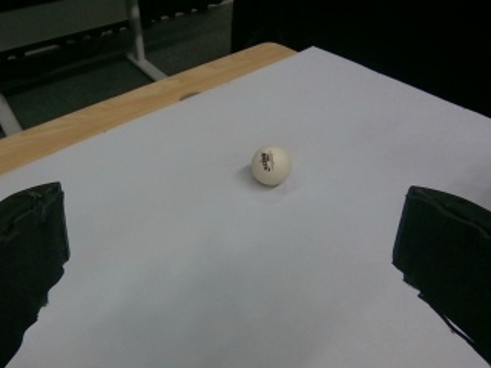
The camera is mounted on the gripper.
- Find the depth of the white table sheet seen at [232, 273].
A. 0.130 metres
B. 0.190 metres
C. 0.275 metres
- C
- How wide must the gripper open to fit around the table tennis ball?
A. 0.076 metres
B. 0.039 metres
C. 0.019 metres
- B
